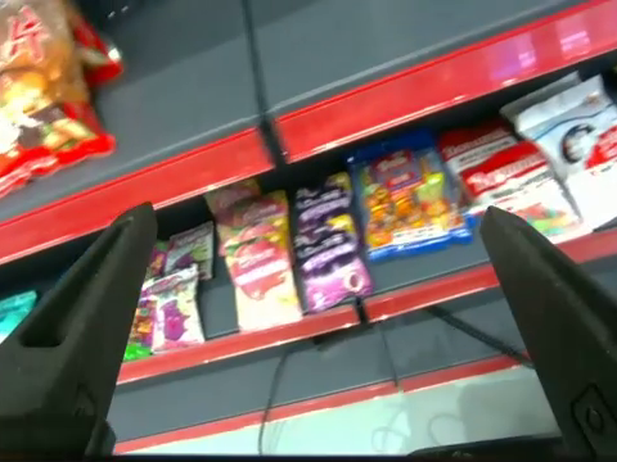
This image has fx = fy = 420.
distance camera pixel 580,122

about 68.2 cm

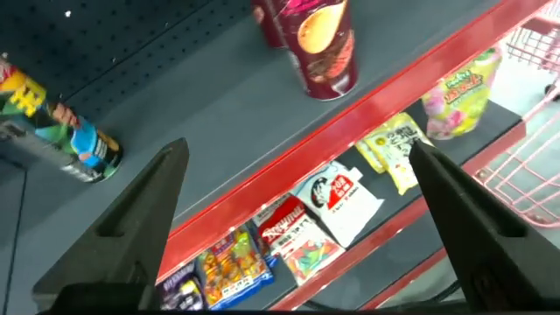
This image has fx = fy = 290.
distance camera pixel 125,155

about 40.1 cm

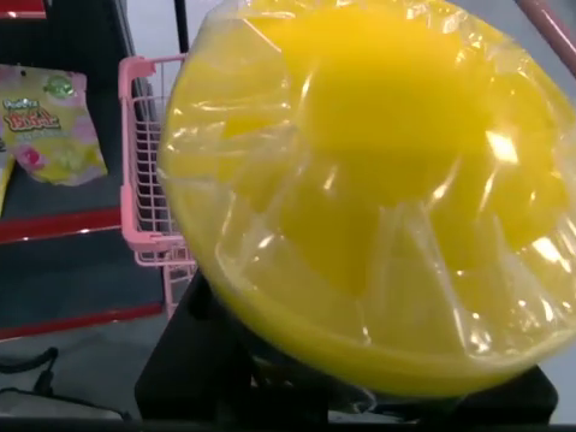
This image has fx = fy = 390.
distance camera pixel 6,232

about 66.8 cm

